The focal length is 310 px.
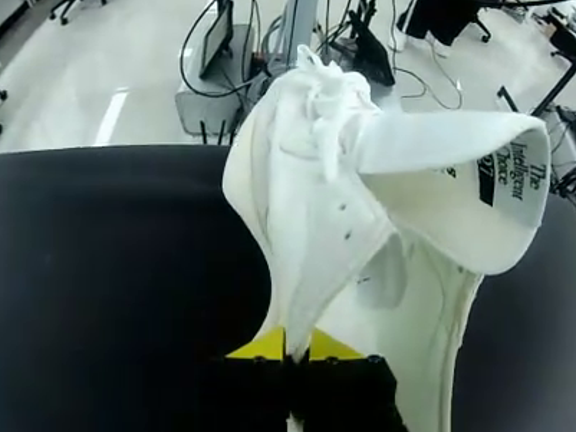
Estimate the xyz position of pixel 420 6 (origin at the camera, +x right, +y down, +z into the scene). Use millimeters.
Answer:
(797, -1283, 1390)

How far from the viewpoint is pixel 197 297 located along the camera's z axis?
21.0 centimetres

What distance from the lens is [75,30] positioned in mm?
1566

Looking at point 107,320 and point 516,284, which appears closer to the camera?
point 107,320

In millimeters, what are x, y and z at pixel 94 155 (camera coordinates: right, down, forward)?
(-194, -61, 254)

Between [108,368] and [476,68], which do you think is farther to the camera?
[476,68]

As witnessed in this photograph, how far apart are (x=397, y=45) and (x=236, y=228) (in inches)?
73.70

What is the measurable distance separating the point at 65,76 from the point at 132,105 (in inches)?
28.02

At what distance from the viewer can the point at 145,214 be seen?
0.766 ft

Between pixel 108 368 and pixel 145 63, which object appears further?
pixel 145 63

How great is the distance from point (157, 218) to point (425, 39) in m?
2.202

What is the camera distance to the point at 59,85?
131.2 cm

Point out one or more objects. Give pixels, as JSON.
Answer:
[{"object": "shoe", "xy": [329, 200]}]

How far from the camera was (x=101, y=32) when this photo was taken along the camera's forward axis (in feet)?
5.060

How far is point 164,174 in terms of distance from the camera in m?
0.250

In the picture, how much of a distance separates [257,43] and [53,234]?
3.775ft

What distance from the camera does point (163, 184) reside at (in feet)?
0.808

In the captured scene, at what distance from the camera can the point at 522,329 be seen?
8.56 inches
